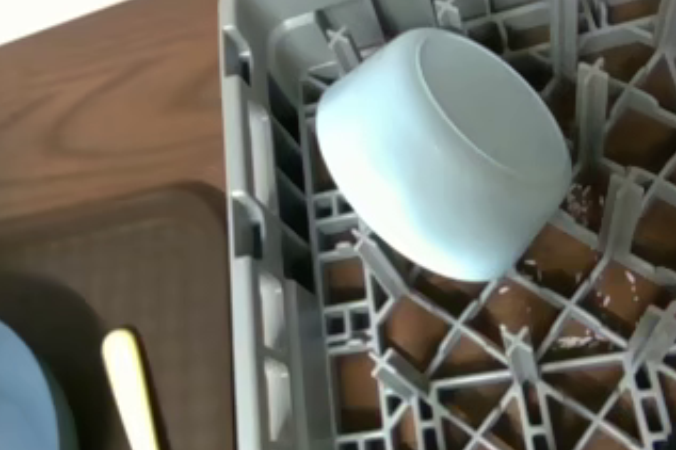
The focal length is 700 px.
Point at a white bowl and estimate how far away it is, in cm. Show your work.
Location: (453, 148)
Edge pixels: (353, 71), (536, 231)
Span in pixels = √((536 − 353)² + (231 − 71)²) = 243 px
Physical span ≈ 10.3 cm
Distance from the camera = focal length × physical span / span in pixels = 700 × 10.3 / 243 = 29.7 cm
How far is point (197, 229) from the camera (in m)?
0.427
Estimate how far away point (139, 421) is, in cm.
38.6
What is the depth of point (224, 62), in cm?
34.4
